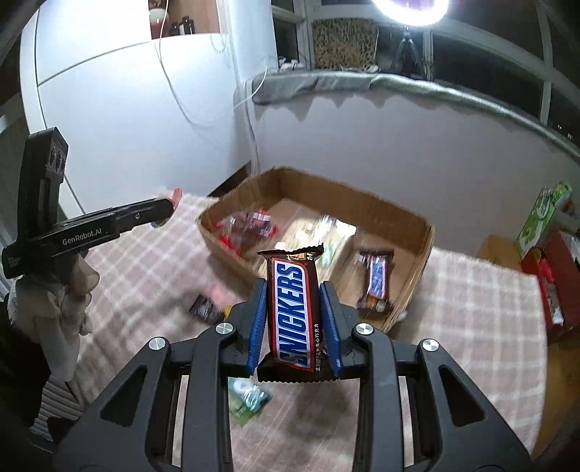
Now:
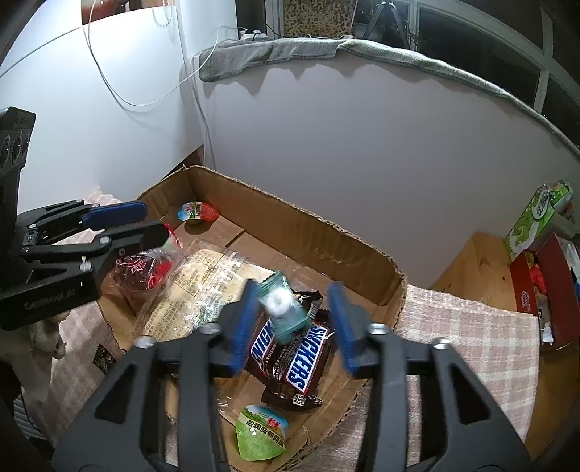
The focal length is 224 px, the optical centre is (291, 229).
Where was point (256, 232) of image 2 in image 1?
[331, 213]
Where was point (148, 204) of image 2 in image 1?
[247, 191]
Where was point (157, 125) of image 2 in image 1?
[215, 139]
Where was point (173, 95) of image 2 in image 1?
[229, 114]
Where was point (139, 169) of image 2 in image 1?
[199, 176]
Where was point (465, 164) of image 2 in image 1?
[475, 175]
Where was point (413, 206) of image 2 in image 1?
[434, 214]
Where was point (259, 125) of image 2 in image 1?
[304, 145]
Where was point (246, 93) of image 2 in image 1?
[293, 118]
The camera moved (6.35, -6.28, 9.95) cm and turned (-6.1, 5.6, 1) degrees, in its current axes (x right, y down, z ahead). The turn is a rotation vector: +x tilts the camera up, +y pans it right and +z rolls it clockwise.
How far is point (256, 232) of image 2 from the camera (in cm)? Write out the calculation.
Match in image 1: (331, 213)
Lens distortion: small
Corrected for the turn = (331, 213) rotated by (6.1, -5.6, -1) degrees = (309, 189)
Parallax in x = 309 - 256 = 53 px
Pixels from centre = 309 - 291 = 18 px
Depth = (focal length × move right - pixels from centre × move ahead) / parallax = (224 × 6.35 - 18 × 9.95) / 53 = (1422.4 - 179.1) / 53 = 1243.3 / 53 = 23.5 cm
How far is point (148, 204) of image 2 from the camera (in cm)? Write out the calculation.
Match in image 1: (247, 191)
Lens distortion: too large to triangulate
Depth by eye ≈ 21.6 cm
